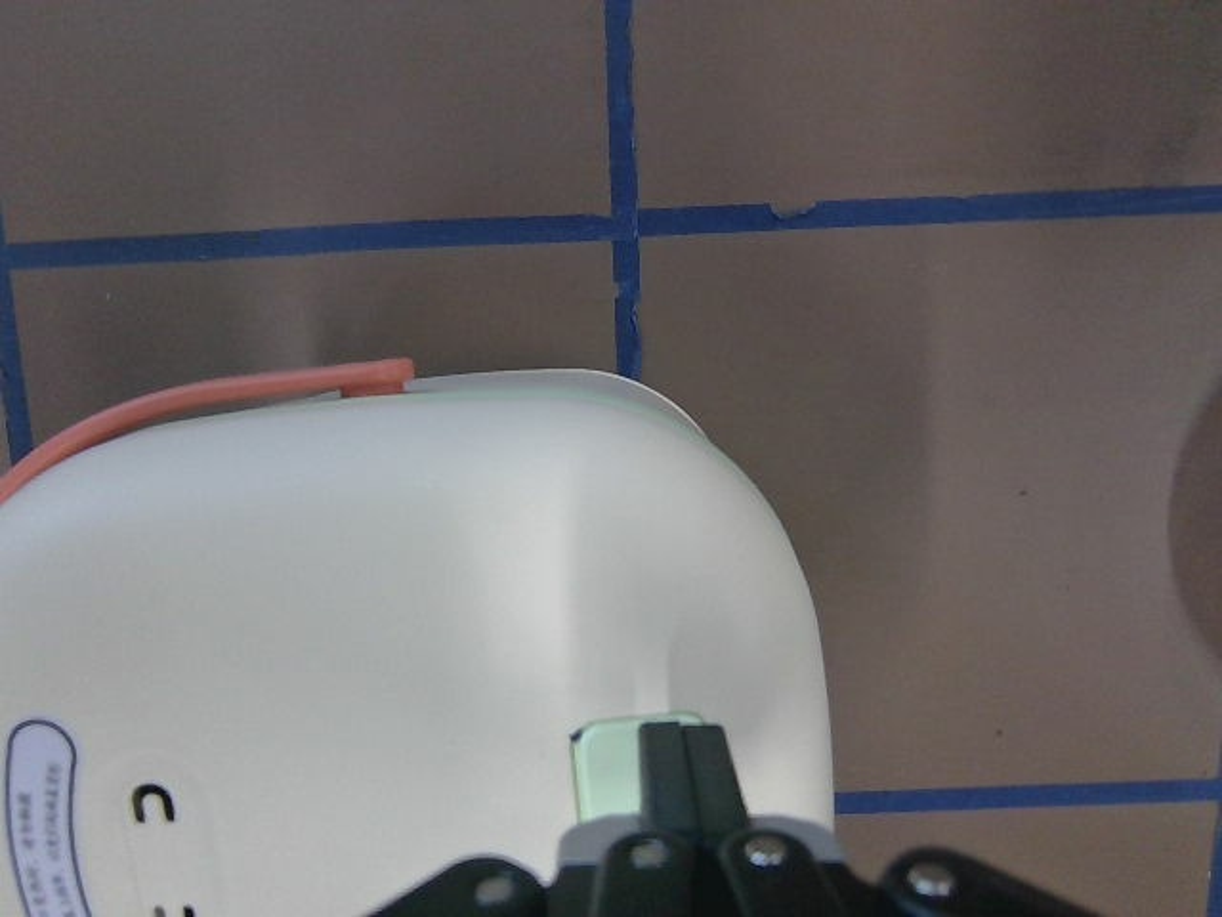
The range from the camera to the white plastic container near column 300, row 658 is 18.0cm.
